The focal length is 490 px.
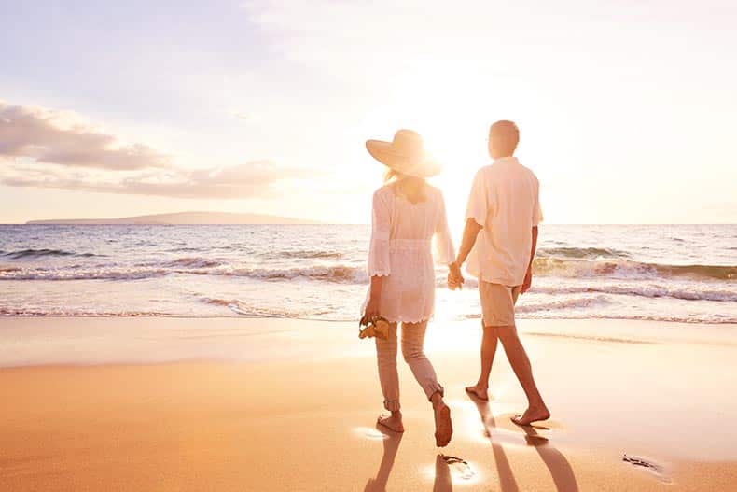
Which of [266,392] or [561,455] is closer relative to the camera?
[561,455]

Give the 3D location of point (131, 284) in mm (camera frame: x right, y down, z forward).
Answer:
(-6629, 1068, 13750)

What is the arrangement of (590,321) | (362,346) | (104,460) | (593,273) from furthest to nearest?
(593,273) > (590,321) > (362,346) > (104,460)

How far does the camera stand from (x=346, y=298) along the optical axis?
11.5m

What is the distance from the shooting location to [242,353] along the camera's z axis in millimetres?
5922

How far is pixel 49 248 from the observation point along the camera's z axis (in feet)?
108

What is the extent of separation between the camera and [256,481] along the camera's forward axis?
281cm

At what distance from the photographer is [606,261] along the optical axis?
18391 millimetres

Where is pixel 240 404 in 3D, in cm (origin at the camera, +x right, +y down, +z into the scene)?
(-108, 134, 415)

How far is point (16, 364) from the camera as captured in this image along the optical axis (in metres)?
5.38

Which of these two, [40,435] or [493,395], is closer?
[40,435]

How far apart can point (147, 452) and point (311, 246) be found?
3018cm

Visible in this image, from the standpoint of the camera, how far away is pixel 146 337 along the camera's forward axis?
267 inches

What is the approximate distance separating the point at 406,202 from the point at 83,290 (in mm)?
11714

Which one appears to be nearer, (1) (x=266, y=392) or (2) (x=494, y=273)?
(2) (x=494, y=273)

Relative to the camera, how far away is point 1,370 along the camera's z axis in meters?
5.14

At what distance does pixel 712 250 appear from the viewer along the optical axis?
89.8ft

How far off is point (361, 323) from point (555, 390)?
242cm

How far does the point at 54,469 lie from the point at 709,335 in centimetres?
806

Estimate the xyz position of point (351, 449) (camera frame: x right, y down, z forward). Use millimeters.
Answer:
(-114, 1347, 3262)

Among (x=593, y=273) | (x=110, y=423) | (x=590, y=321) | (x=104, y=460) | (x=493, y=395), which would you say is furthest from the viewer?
(x=593, y=273)

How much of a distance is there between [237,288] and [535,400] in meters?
10.8

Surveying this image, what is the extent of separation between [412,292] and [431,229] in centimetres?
44
